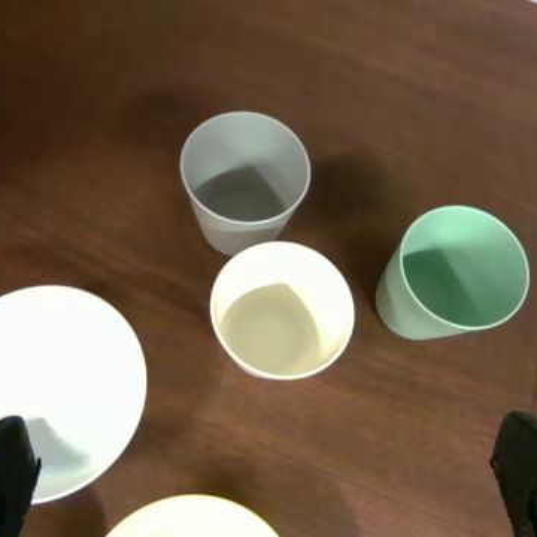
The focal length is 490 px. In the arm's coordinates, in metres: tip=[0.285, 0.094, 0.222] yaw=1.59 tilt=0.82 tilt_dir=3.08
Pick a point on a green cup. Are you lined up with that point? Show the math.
Green cup: pixel (455, 281)
Where the gripper would land if it went straight down: (236, 448)
Error right in the picture: about 0.153 m
Error up in the picture: about 0.114 m
Picture right, in the arm's axes = (cos(yaw), sin(yaw)) = (cos(1.59), sin(1.59)) = (-0.019, 1.000)
Picture up, in the arm's axes = (-sin(yaw), cos(yaw)) = (-1.000, -0.019)
Move = error right * picture right + error up * picture up = 0.153 * (-0.019, 1.000) + 0.114 * (-1.000, -0.019) = (-0.117, 0.151) m
Goal = tip + move = (0.285, 0.094) + (-0.117, 0.151) = (0.168, 0.245) m
Distance to move = sqrt((-0.117)^2 + 0.151^2) = 0.191 m
Lined up (within 0.02 m)? 0.191 >= 0.02, so no
